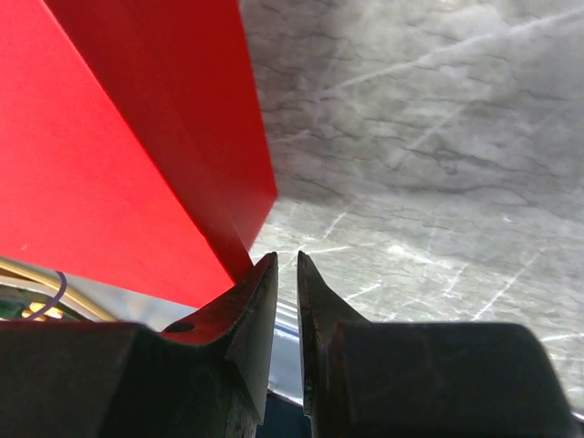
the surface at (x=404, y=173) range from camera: 14.4 centimeters
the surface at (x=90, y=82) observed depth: 7.0 centimeters
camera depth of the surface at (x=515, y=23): 9.0 centimeters
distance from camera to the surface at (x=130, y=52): 7.4 centimeters
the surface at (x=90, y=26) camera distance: 6.5 centimeters
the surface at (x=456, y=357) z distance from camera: 3.2 centimeters
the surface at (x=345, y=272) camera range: 22.8 centimeters
